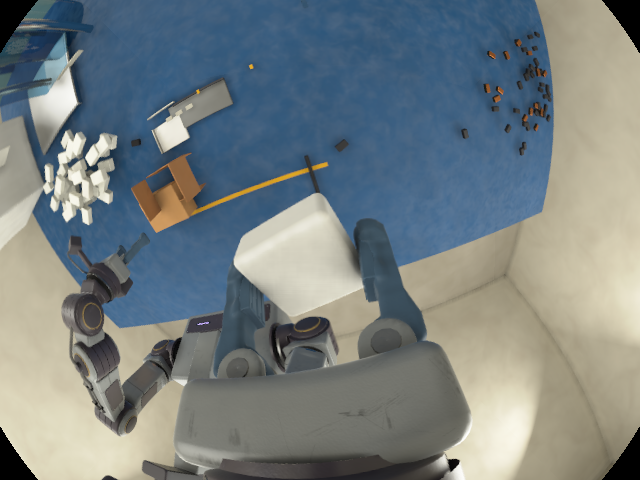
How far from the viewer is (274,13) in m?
0.337

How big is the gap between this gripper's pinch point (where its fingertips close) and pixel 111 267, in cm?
35.1

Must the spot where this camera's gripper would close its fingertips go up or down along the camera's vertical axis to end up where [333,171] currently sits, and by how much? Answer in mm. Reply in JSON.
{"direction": "up", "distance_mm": 198}

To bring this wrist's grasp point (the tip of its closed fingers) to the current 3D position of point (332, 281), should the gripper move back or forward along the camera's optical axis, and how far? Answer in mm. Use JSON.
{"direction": "back", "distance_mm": 18}

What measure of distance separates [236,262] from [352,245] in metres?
0.057

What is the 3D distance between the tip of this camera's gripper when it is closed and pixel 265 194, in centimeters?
53.4

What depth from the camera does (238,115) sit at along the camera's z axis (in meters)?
0.485

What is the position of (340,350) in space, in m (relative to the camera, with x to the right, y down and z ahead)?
(0.227, 1.225, 2.260)

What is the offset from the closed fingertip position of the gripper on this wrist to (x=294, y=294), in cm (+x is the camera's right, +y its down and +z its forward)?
(-0.5, 1.9, -1.5)

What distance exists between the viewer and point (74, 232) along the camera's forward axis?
57.3 centimetres

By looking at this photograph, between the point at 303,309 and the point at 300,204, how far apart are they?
55 mm

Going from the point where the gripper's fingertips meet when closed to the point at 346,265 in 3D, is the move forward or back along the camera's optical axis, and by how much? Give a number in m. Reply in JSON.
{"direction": "back", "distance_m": 0.023}

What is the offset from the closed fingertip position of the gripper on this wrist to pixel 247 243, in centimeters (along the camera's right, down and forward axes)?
(-2.6, -0.6, -2.2)

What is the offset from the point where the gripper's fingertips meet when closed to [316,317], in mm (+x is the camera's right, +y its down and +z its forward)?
(0, 155, 327)

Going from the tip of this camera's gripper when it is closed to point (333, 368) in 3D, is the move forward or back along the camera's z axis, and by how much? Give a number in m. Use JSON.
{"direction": "back", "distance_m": 0.078}

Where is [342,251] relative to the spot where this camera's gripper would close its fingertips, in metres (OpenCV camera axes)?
(0.017, -0.003, -0.027)

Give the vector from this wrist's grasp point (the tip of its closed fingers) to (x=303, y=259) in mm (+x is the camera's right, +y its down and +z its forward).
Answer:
(1, 1, -27)

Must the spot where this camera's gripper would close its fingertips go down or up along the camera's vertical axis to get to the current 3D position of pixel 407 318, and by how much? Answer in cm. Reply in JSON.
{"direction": "down", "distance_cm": 1.8}

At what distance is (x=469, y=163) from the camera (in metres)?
0.604

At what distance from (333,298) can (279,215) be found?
1.96 inches
